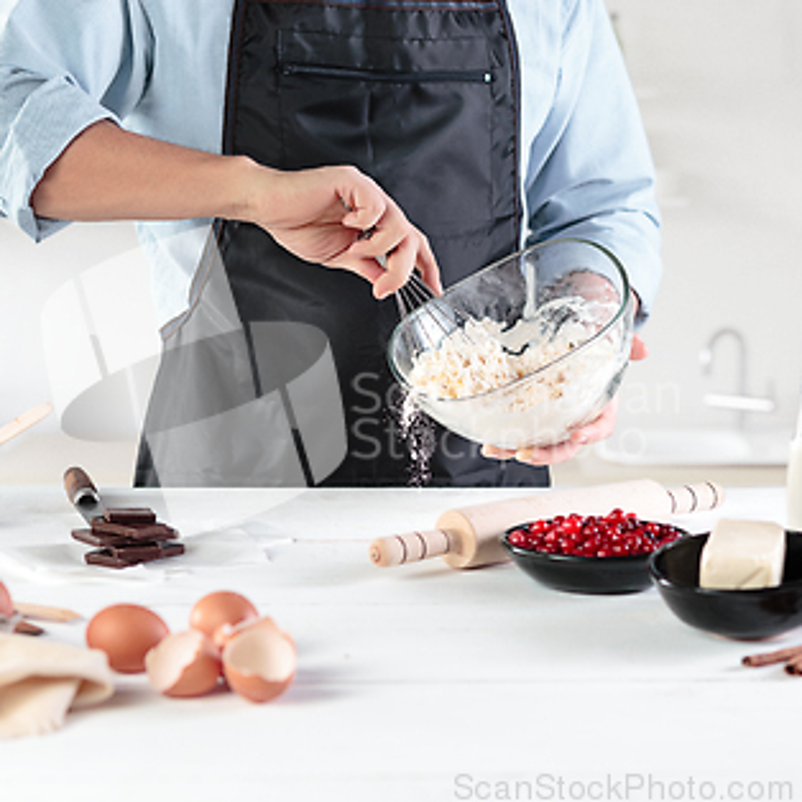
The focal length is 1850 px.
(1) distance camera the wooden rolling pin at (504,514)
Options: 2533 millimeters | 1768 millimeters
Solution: 1768 millimeters
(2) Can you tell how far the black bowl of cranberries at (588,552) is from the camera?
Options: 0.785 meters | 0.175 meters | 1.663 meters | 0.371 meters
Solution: 1.663 meters
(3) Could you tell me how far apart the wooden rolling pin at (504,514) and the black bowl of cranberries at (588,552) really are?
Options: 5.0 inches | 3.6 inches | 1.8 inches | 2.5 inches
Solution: 5.0 inches
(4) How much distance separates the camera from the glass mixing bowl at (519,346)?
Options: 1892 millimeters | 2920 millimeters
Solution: 1892 millimeters
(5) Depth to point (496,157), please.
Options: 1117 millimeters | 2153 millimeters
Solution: 2153 millimeters
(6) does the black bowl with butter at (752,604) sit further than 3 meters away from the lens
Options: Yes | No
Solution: No
